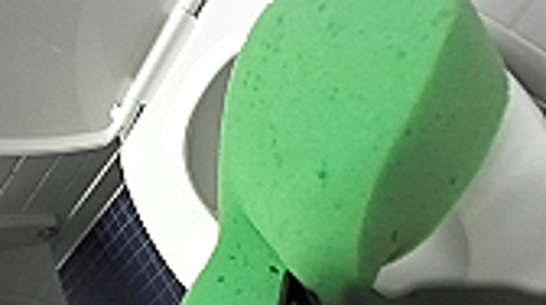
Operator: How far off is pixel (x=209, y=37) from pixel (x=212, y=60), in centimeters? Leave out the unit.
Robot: 2.8
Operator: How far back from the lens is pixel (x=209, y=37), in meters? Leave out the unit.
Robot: 0.344
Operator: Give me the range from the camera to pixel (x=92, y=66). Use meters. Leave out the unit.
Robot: 0.334
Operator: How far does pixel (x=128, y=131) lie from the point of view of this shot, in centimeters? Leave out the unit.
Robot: 39.0
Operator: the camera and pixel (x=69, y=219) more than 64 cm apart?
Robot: yep
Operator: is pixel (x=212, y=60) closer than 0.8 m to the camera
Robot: yep
